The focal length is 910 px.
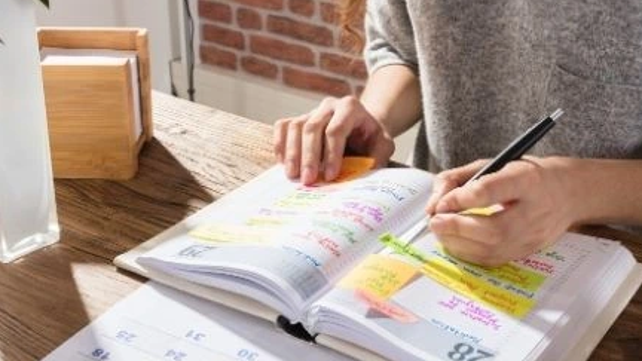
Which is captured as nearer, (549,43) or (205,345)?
(205,345)

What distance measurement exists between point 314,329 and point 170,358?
0.35 feet

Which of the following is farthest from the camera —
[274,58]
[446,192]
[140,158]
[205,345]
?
[274,58]

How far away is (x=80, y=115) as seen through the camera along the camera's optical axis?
36.4 inches

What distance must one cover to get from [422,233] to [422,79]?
43cm

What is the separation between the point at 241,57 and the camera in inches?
107

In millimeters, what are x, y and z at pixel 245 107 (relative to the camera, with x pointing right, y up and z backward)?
(-229, 222, -2764)

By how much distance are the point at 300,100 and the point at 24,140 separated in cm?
186

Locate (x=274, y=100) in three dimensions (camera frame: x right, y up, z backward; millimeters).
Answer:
(-139, 237, -2678)

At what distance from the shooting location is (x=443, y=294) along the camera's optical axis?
2.31 ft

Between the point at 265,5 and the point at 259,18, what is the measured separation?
50mm

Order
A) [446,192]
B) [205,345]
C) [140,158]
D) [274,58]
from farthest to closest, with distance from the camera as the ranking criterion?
[274,58] > [140,158] > [446,192] > [205,345]

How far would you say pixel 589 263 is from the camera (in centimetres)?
76

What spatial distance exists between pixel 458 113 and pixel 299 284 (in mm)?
527

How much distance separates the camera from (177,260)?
74 centimetres

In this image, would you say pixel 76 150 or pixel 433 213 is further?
pixel 76 150

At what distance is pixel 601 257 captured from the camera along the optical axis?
77 centimetres

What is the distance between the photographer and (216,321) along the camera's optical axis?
71cm

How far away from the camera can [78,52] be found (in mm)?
991

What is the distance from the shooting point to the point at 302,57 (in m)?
2.58

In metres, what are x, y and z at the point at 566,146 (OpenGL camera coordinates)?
(0.28, 0.04, -1.06)

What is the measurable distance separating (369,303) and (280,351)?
0.07 metres

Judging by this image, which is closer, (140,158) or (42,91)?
(42,91)
